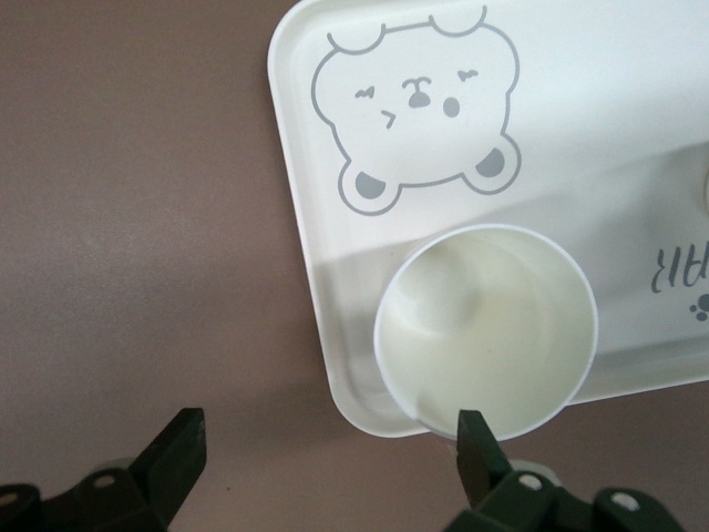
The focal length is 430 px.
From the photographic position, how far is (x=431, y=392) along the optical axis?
17.7 centimetres

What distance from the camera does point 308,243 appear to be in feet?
0.723

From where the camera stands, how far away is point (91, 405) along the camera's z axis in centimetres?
23.4

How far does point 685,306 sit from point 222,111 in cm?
26.6

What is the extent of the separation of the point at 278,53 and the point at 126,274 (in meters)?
0.136

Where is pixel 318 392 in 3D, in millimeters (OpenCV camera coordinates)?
(-22, 67, 236)

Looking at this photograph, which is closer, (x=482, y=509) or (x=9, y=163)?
(x=482, y=509)

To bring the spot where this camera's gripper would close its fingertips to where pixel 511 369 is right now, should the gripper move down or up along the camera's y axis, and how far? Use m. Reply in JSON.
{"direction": "up", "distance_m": 0.020}

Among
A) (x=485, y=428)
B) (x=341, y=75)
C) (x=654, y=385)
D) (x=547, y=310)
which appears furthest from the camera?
(x=654, y=385)

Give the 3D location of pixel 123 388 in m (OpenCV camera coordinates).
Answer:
(-0.128, 0.064, 0.233)

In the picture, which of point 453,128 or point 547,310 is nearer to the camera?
point 547,310

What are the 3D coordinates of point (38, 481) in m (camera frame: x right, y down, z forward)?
(-0.180, 0.118, 0.240)

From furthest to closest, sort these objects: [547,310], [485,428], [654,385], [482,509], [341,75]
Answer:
1. [654,385]
2. [341,75]
3. [547,310]
4. [485,428]
5. [482,509]

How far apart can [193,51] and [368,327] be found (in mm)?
164

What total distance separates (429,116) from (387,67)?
32mm

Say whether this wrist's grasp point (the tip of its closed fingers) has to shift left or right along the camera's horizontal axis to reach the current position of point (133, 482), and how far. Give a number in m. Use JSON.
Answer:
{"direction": "left", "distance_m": 0.045}

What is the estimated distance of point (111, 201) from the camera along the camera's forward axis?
21.9 centimetres

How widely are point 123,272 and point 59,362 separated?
6.3 centimetres

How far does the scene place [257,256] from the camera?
0.736 ft

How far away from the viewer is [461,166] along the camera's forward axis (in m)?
0.218

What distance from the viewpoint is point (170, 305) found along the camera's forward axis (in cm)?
22.7

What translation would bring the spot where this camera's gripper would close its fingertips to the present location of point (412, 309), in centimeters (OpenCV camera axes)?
(3.9, -4.2, 6.3)

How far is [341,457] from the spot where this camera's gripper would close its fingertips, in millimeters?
89

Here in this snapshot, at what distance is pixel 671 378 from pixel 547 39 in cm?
19.0

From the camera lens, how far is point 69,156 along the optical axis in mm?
215

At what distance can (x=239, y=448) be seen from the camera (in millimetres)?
240

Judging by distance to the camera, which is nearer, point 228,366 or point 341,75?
point 341,75
